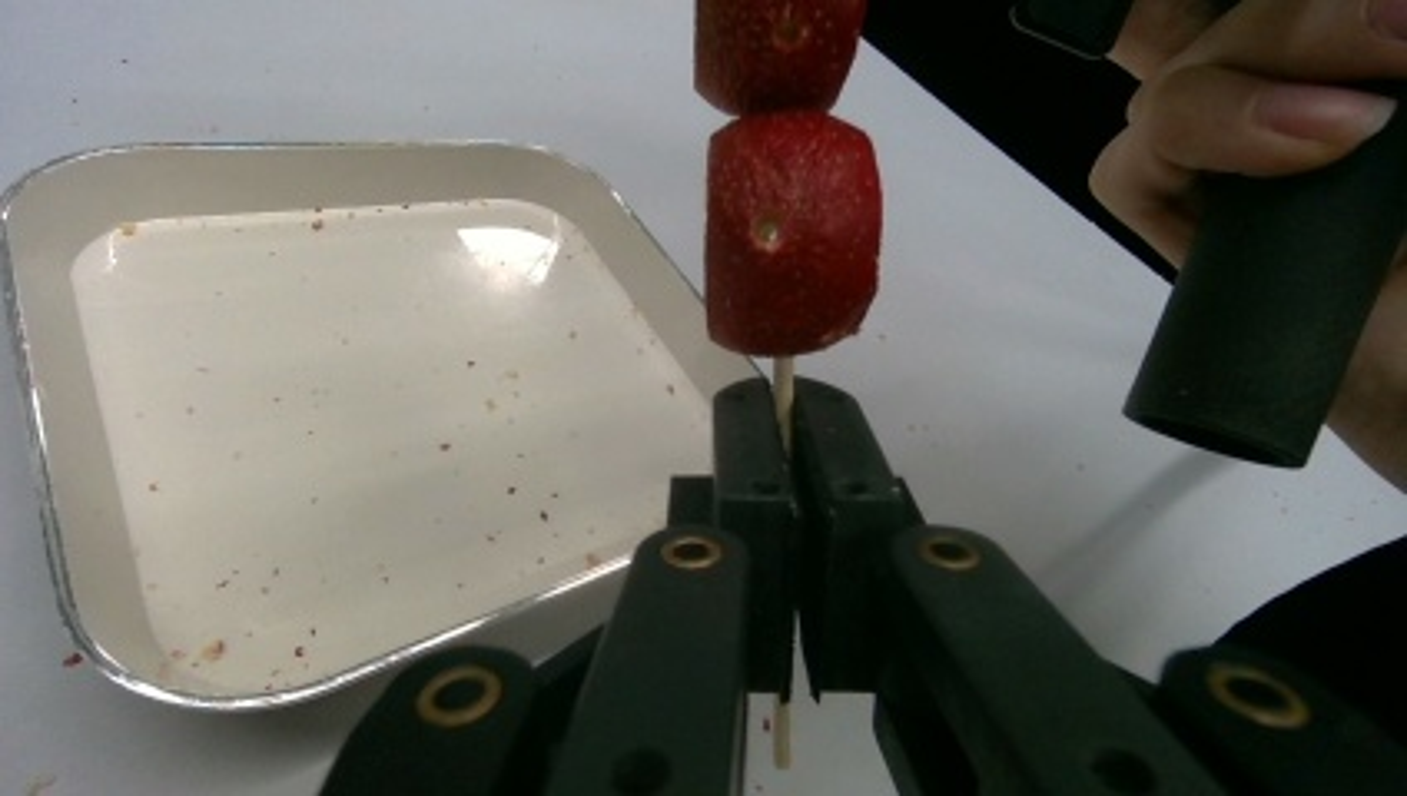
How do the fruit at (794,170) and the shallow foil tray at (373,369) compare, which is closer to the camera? The fruit.
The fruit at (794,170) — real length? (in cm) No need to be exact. 3 centimeters.
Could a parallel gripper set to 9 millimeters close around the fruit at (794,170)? No.
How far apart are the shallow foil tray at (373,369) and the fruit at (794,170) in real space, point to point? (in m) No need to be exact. 0.13 meters.
